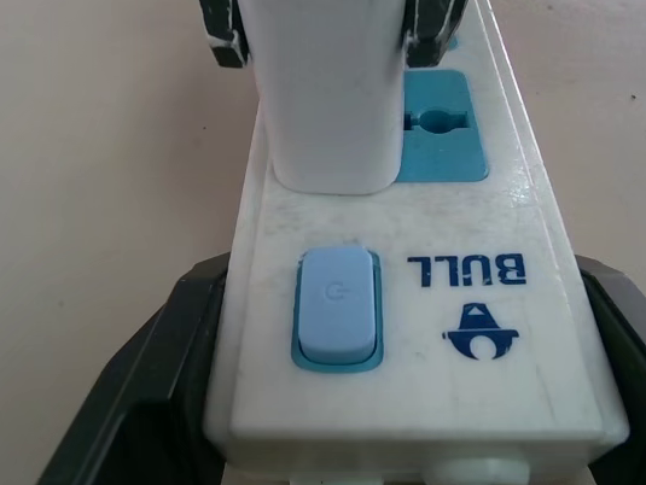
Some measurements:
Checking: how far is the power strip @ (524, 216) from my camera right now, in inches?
Depth: 3.2 inches.

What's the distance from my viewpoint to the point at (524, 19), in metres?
Its depth is about 0.178 metres.

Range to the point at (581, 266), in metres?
Estimated at 0.083 metres.

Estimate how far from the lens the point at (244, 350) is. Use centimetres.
About 7.1 centimetres.

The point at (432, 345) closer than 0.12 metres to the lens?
yes

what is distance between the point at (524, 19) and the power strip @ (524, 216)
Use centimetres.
About 13.4 centimetres apart.

